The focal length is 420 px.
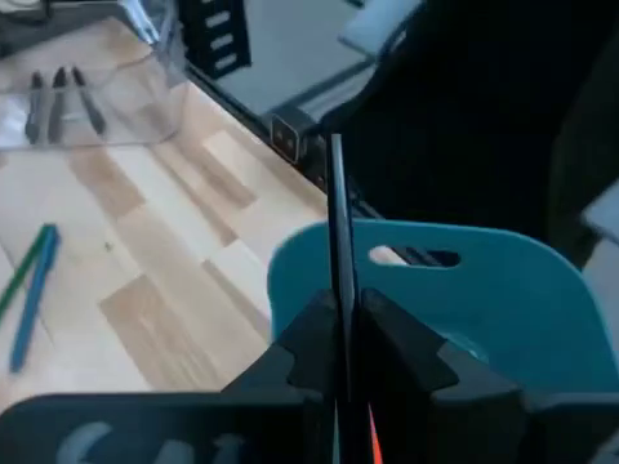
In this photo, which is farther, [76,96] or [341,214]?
[76,96]

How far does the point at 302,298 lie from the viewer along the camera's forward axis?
28.6 centimetres

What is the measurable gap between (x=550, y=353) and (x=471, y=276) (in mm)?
67

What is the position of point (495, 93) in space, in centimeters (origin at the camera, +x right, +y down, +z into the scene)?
(29.3, -21.8, 65.8)

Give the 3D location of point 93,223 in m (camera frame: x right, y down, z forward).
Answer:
(-0.216, -0.008, 0.414)

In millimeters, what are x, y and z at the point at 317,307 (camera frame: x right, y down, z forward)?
(2, 17, 93)

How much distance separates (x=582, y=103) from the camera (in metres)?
0.602

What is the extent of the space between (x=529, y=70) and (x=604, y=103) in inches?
4.49

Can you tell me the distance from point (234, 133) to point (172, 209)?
12.5 cm

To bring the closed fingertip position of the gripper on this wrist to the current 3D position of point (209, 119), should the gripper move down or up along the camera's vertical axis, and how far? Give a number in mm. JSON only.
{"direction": "up", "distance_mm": 157}

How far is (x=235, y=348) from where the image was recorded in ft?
1.120

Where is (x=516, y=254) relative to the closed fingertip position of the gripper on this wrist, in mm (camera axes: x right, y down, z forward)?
(120, -6, 152)

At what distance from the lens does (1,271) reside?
382 millimetres

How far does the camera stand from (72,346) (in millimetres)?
342

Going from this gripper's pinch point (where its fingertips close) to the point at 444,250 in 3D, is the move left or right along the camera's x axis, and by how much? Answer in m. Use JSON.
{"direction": "right", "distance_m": 0.079}

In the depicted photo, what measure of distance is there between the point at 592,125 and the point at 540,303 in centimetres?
48.5

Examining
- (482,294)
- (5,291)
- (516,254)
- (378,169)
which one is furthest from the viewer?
(378,169)

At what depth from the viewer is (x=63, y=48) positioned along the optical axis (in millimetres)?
591

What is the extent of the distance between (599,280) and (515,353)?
3.776ft

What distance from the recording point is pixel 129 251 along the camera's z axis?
395mm

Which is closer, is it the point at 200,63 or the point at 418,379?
the point at 418,379

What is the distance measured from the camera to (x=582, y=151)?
0.630 m

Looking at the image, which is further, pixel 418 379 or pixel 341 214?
pixel 341 214

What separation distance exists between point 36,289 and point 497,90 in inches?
26.27

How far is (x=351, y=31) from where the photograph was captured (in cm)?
82.4

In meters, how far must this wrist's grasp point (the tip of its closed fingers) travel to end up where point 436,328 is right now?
0.252

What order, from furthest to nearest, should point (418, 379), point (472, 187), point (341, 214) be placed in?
point (472, 187), point (341, 214), point (418, 379)
